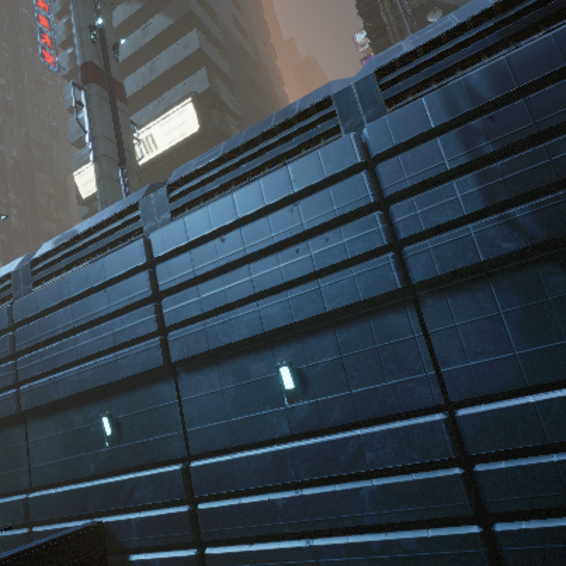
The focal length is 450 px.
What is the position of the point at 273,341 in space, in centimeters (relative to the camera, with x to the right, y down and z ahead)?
(-25, 135, 1005)

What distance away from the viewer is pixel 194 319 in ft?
35.7

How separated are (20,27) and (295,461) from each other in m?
65.2

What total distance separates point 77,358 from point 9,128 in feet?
159

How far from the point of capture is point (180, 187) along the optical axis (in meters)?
12.4

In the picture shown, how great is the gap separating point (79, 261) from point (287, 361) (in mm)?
8008

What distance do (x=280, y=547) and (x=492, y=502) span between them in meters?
4.18

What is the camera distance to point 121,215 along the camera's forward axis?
13275 millimetres

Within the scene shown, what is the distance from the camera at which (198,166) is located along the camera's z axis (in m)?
12.3

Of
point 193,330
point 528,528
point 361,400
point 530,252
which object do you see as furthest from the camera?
point 193,330

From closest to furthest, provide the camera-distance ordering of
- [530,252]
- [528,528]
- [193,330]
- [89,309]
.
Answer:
[528,528]
[530,252]
[193,330]
[89,309]

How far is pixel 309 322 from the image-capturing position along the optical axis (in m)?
9.62

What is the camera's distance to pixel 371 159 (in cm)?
1006

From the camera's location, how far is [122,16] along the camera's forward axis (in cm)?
3196

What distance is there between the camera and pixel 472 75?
29.7 ft

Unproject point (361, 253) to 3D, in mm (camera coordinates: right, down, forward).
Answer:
(1557, -565, 9322)

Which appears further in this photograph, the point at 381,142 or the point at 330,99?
the point at 330,99

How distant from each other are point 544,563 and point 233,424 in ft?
20.1

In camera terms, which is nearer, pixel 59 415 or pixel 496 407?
pixel 496 407

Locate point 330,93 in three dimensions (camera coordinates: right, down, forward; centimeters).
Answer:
(106, -438, 1090)

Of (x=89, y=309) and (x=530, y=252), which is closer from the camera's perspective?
(x=530, y=252)

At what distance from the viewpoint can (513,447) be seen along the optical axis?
763 cm

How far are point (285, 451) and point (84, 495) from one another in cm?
615
